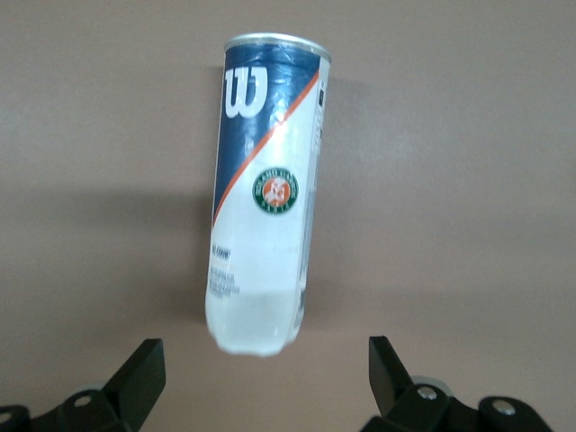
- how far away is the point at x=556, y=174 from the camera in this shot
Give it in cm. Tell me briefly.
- 29.5cm from the camera.
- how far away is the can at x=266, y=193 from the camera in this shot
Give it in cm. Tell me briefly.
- 21.2cm from the camera.
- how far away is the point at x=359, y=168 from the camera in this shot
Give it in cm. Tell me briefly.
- 28.9cm from the camera.
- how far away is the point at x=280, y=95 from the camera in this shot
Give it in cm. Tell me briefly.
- 20.2cm from the camera.
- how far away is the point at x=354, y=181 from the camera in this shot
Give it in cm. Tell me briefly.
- 29.1cm from the camera.
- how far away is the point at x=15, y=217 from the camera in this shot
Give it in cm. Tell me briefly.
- 28.6cm from the camera.
